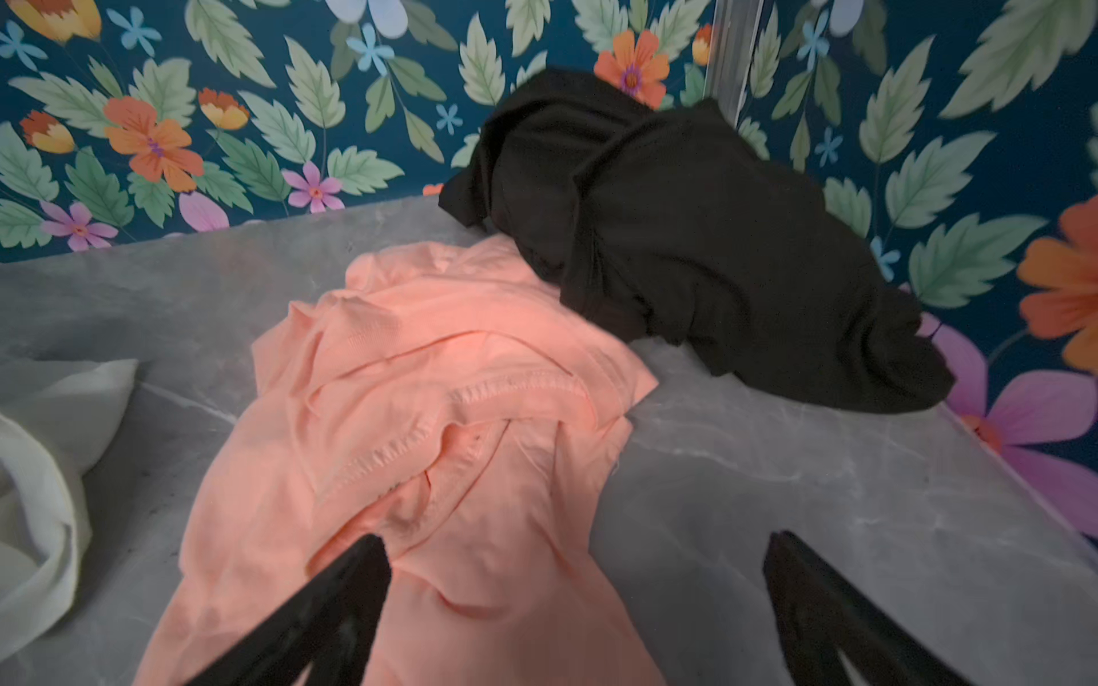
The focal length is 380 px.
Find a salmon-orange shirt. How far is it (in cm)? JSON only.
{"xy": [445, 416], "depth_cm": 19.6}
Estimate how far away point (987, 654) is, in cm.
14.4
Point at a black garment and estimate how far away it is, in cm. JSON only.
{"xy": [683, 237], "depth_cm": 18.2}
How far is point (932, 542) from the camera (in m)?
0.170
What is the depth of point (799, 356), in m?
0.199
